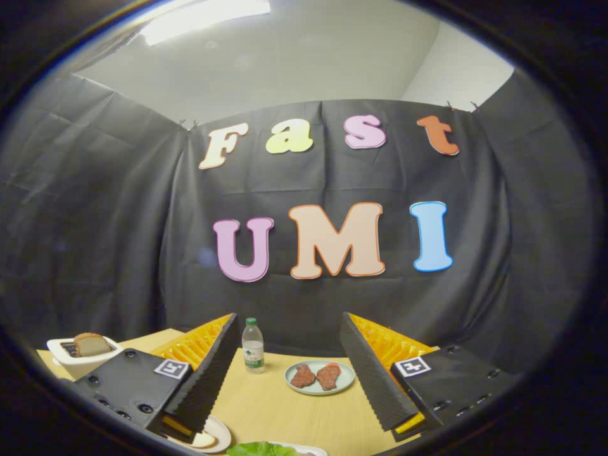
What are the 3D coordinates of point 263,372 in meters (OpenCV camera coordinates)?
(-0.119, 0.501, 0.476)

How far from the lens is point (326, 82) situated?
1466mm

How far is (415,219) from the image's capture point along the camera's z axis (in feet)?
2.40

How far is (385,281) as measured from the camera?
2.316ft

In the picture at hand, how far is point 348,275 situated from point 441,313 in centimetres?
44.0

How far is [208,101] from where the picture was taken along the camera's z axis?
5.038 feet

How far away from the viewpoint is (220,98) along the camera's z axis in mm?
1536

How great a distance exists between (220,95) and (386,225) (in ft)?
6.54

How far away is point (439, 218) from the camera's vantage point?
2.338 ft

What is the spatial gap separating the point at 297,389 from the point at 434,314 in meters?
0.60

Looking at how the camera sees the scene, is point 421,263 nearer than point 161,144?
Yes

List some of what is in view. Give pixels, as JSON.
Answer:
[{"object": "table", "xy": [291, 411]}, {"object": "black cloth wall", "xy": [75, 221]}]

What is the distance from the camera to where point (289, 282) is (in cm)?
78.2

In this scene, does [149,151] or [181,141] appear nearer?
[149,151]

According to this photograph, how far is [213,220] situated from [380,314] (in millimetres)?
861

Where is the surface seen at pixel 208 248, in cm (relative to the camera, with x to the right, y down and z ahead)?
(-44.2, 10.6, 88.3)

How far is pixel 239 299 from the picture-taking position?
807mm
